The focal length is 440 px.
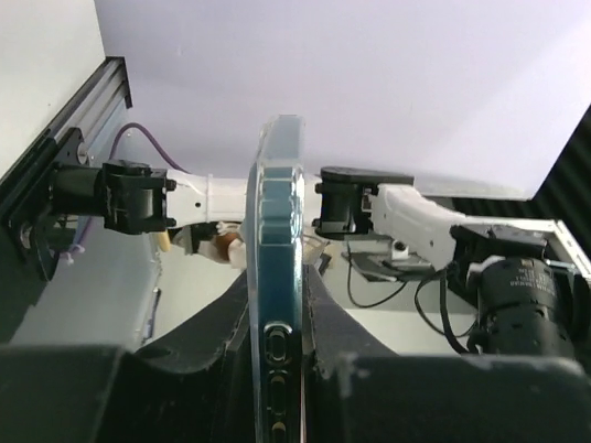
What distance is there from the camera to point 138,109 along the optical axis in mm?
806

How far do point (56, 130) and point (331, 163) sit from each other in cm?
54.2

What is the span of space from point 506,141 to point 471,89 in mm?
169

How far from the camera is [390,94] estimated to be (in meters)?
0.817

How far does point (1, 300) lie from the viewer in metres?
0.447

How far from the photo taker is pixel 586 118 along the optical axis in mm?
2611

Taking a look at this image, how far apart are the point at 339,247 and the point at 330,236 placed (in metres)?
0.336

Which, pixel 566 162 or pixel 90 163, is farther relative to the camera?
pixel 566 162

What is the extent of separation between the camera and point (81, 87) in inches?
23.74

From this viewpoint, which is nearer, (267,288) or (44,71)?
(267,288)

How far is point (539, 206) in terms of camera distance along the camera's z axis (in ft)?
9.869

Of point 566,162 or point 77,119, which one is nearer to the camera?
point 77,119

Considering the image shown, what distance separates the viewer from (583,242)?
2571mm

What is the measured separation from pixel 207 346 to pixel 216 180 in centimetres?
47.5

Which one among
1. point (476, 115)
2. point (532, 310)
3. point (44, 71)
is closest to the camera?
point (532, 310)

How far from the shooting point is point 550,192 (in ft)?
9.496

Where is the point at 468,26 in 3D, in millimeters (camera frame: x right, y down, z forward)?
(296, -333, 734)

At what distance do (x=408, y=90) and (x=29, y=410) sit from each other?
859mm

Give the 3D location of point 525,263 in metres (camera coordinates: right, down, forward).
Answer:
(0.167, 0.031, 0.312)

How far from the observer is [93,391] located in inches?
1.30

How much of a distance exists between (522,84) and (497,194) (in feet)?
0.965

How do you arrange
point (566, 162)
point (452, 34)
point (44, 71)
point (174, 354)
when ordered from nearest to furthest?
point (174, 354) → point (44, 71) → point (452, 34) → point (566, 162)

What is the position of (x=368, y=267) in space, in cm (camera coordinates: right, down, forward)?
(14.1, 8.8, 83.6)
